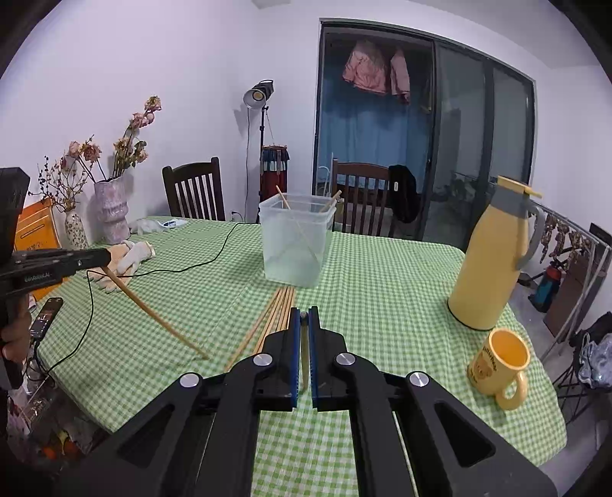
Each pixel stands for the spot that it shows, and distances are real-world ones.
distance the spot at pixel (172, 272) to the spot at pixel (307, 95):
1841mm
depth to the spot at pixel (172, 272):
541mm
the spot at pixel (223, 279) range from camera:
531mm
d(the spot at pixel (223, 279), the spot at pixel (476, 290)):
559mm
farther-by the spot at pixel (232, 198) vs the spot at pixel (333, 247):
1086mm
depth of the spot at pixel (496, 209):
335mm
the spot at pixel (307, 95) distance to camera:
1684mm
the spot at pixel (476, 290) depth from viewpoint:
382mm
